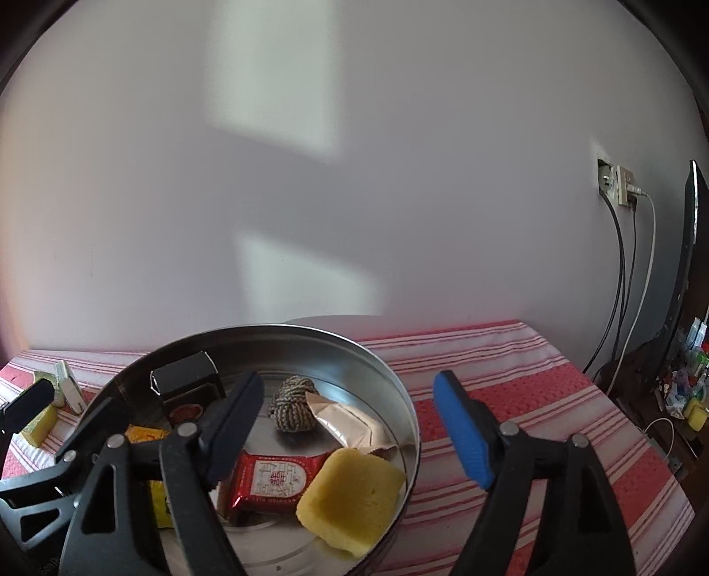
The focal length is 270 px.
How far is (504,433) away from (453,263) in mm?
302

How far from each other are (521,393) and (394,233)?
23.5 cm

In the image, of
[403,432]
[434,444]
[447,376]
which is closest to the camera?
[447,376]

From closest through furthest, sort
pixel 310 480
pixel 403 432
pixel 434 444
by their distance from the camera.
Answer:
pixel 310 480 < pixel 403 432 < pixel 434 444

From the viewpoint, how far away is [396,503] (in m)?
0.119

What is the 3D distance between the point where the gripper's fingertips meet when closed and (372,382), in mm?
100

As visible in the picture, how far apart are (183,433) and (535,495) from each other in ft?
0.736

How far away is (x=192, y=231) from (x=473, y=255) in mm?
367

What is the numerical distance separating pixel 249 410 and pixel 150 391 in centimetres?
20.2

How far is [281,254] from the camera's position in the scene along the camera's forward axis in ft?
1.032

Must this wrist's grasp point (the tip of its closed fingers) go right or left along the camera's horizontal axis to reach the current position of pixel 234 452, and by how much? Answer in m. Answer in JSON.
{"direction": "left", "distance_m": 0.039}

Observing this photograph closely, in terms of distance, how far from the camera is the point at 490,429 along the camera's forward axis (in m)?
0.069

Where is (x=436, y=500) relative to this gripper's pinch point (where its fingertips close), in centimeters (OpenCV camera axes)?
(6.1, 10.3, 1.6)

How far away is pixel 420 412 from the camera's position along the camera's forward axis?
0.760ft

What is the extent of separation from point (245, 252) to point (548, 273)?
459mm

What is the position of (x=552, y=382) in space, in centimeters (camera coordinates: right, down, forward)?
(23.3, 9.1, 23.4)

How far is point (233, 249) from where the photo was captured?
306mm

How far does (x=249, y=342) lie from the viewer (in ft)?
0.881

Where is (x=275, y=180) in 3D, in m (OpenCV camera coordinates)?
(-0.082, -0.138, 0.280)

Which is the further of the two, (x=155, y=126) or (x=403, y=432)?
(x=155, y=126)

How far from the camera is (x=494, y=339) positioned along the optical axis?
1.092 ft

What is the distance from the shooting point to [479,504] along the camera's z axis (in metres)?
0.134

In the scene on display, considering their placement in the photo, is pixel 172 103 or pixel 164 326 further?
pixel 164 326

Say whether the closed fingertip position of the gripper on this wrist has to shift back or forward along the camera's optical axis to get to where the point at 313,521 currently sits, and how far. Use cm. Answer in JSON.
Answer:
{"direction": "back", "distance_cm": 2.7}

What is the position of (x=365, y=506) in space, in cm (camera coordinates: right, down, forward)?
(0.9, 10.7, 11.3)

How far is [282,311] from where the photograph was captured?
0.344 m
